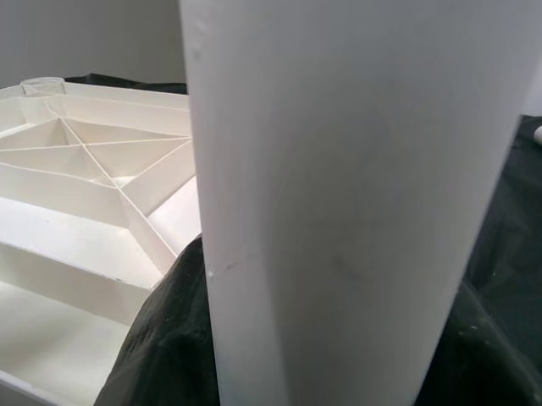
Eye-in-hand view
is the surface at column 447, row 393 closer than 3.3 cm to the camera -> No.
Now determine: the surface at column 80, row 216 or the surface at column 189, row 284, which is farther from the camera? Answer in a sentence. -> Given the surface at column 80, row 216 and the surface at column 189, row 284, the farther one from the lens is the surface at column 80, row 216.
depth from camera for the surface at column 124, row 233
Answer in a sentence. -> Measured from the camera, the surface at column 124, row 233 is 26.1 cm away.
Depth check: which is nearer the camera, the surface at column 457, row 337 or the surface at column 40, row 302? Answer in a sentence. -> Measured from the camera, the closer of the surface at column 457, row 337 and the surface at column 40, row 302 is the surface at column 457, row 337.
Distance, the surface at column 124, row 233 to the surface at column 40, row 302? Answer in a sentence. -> The real-world distance between the surface at column 124, row 233 and the surface at column 40, row 302 is approximately 6.9 cm.
